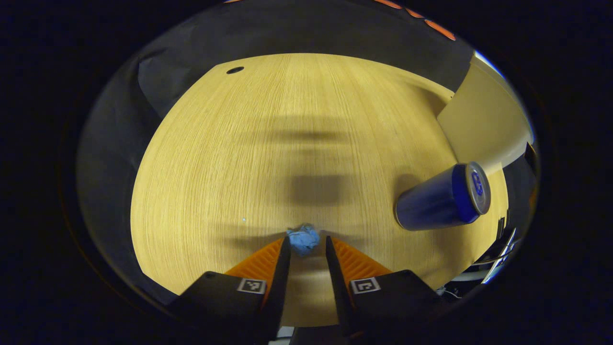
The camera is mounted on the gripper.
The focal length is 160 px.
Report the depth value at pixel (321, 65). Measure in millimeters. 347 mm.
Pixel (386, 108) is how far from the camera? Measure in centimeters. 27 cm.
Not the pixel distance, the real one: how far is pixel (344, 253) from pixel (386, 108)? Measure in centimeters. 31 cm.
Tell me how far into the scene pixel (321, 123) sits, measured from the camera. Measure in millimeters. 234 mm.
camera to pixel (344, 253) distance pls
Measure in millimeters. 113 mm.
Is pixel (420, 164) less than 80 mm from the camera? Nope.
